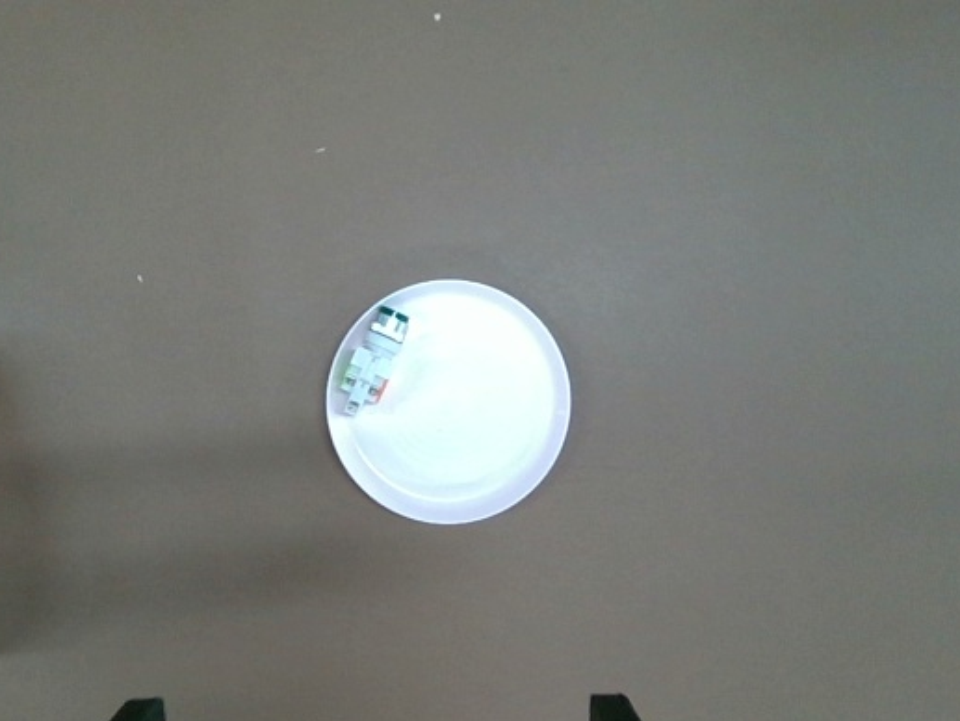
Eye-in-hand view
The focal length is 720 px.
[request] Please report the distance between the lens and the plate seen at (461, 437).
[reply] Its depth is about 561 mm.
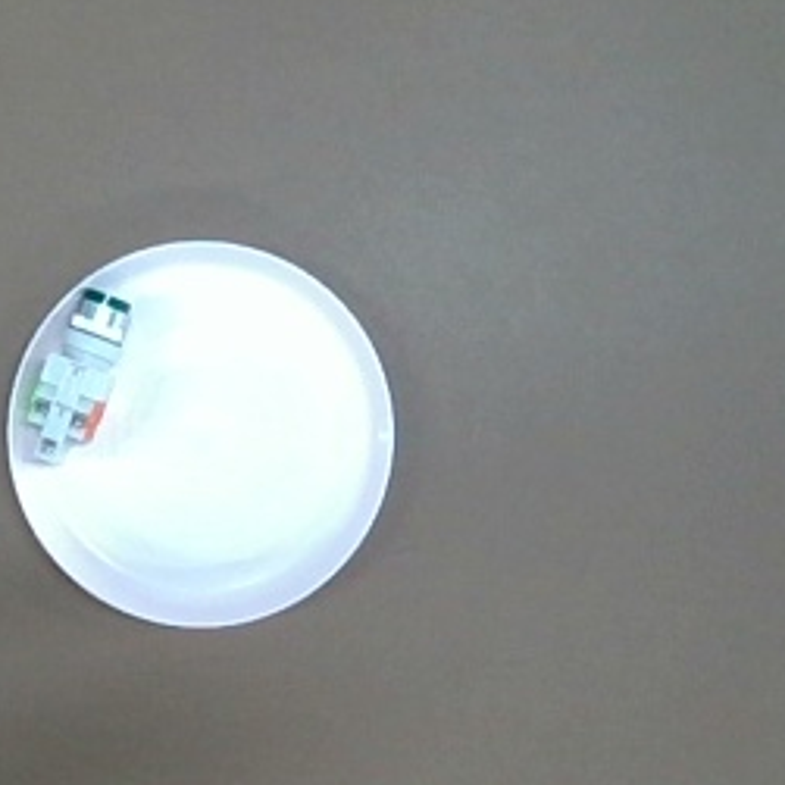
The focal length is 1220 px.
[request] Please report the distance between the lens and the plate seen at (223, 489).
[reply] Its depth is about 596 mm.
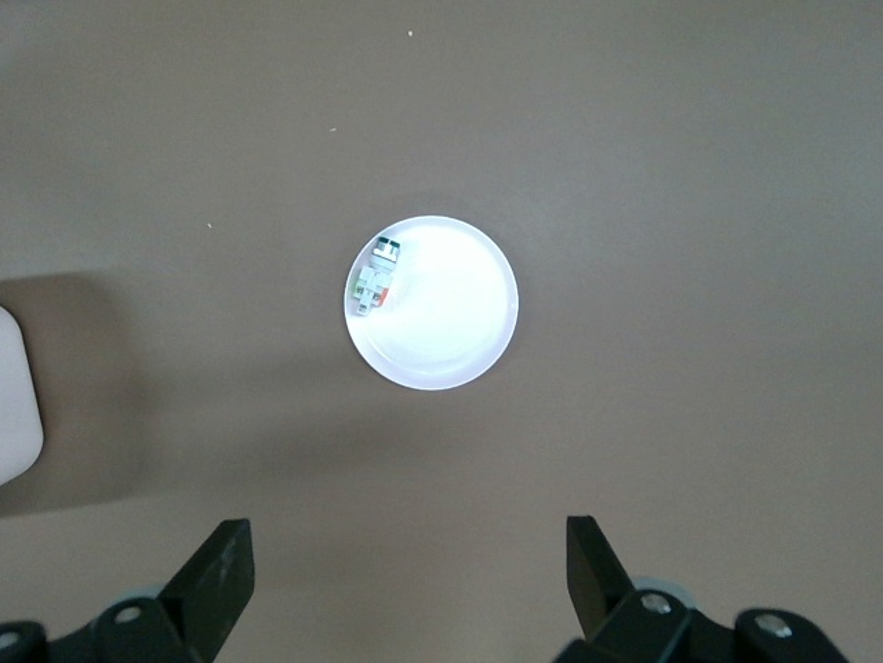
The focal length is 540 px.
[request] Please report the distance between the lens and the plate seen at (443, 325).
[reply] Its depth is about 584 mm.
